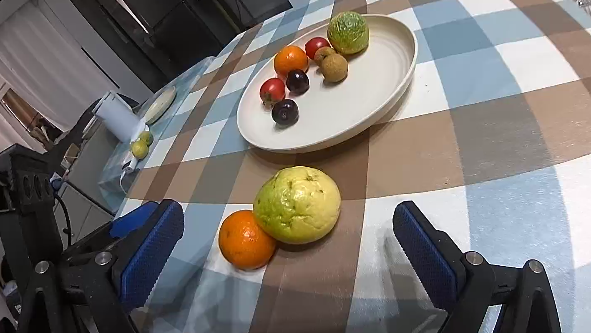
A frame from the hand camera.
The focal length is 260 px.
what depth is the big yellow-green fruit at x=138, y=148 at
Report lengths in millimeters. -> ~689 millimeters
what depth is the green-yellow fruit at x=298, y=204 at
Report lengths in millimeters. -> ~135 millimeters
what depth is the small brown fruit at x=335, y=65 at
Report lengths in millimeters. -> ~239 millimeters
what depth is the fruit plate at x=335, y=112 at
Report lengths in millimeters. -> ~228 millimeters
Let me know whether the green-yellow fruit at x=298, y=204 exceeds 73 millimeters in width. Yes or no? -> no
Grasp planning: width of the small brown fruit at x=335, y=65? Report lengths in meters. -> ~0.026 meters
